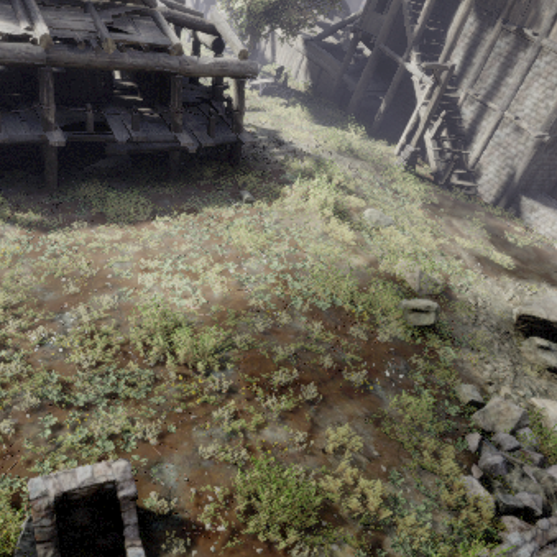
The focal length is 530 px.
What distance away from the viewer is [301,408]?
9820 mm

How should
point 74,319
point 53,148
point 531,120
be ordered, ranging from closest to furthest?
1. point 74,319
2. point 53,148
3. point 531,120

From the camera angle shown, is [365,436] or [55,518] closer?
[55,518]

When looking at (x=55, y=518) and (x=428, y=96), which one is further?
(x=428, y=96)

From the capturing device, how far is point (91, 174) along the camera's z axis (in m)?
18.3

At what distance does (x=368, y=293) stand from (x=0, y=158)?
13242 mm

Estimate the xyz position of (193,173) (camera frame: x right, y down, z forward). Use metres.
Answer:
(-3.14, -3.69, 19.31)

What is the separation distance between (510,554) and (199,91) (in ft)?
65.1

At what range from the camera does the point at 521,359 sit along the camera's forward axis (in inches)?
580

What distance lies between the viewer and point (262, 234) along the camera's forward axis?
16005mm

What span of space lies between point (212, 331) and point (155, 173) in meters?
10.0

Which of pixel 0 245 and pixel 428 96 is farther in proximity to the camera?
pixel 428 96

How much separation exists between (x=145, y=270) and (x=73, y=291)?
1985 mm

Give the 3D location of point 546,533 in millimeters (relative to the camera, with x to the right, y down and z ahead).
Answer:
(4432, 4263, 8663)

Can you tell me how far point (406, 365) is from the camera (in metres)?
12.3

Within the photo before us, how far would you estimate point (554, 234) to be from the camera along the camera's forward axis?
23543mm

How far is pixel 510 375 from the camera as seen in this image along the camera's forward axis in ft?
44.8

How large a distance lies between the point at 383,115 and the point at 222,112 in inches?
447

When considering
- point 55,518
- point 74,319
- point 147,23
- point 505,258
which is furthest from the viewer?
point 505,258

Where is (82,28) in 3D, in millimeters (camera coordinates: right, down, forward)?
(-5864, -7314, 16165)

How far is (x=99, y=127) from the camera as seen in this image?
17591 mm

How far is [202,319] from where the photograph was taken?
11.9m

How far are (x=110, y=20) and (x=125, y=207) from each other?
5735mm
